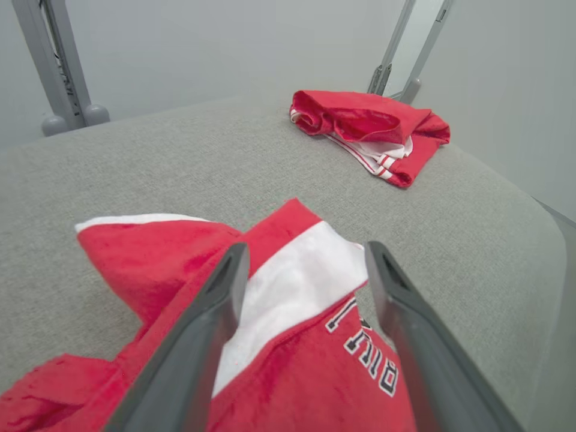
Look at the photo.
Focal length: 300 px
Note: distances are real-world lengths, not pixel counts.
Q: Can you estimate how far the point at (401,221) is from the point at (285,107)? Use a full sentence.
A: The direct distance between the point at (285,107) and the point at (401,221) works out to 24.3 centimetres.
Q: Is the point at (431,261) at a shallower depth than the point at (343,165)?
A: Yes.
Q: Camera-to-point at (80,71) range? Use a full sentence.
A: The picture puts the point at (80,71) at a depth of 51.8 centimetres.
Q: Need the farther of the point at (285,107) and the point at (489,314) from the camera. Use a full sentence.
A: Looking at the point at (285,107) and the point at (489,314), the one further back is the point at (285,107).
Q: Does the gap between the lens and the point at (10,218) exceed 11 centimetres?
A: Yes.
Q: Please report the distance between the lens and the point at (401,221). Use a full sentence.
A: The distance from the camera to the point at (401,221) is 29.6 centimetres.
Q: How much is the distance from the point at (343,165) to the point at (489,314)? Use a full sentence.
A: The segment joining the point at (343,165) and the point at (489,314) has a length of 20.8 centimetres.
